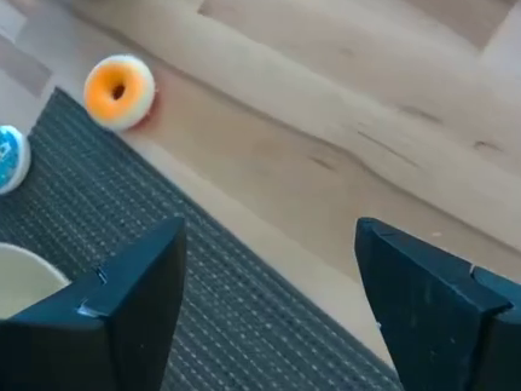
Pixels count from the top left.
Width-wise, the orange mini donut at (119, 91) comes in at 0.048 m.
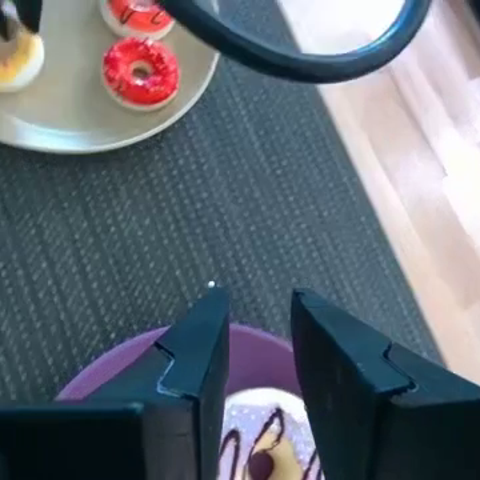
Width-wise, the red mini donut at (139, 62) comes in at 0.048 m.
